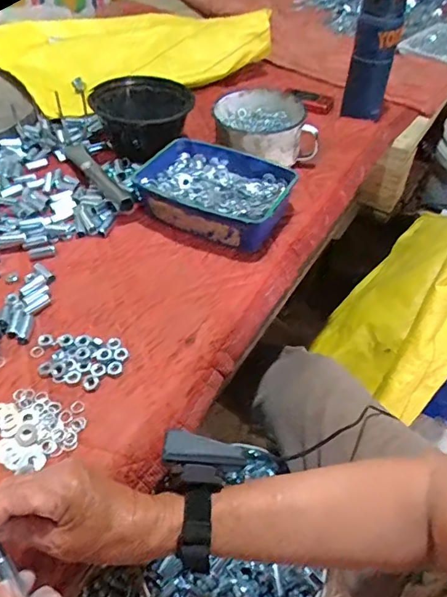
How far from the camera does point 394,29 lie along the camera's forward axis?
31.10 inches

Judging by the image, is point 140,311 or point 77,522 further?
point 140,311

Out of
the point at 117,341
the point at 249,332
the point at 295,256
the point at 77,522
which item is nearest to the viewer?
the point at 77,522

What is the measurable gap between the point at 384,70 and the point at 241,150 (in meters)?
0.320

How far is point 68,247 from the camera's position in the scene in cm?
65.4

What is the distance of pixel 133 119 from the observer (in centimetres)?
76.7

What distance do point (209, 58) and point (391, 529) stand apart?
89.8 cm

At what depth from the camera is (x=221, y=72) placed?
0.982 meters

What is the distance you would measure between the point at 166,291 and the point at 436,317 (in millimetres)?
458

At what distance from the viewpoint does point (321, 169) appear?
0.796 meters

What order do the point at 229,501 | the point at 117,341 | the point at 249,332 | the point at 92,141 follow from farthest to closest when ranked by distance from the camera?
the point at 92,141 > the point at 249,332 > the point at 117,341 > the point at 229,501

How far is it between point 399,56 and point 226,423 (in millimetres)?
973

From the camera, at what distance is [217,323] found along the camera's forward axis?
57.6 centimetres

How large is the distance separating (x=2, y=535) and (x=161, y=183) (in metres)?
0.489

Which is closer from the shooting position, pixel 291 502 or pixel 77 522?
pixel 77 522

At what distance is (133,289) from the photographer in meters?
0.617

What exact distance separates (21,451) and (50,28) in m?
0.950

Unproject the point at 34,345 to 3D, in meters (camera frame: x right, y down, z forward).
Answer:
(-0.214, 0.054, 0.545)

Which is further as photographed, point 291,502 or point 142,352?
point 142,352

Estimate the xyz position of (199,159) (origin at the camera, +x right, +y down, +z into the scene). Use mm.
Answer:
(-37, -211, 730)

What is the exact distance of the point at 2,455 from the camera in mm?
457

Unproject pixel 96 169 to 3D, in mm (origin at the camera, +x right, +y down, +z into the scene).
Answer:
(-191, -195, 730)

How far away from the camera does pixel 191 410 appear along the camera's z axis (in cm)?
52.7
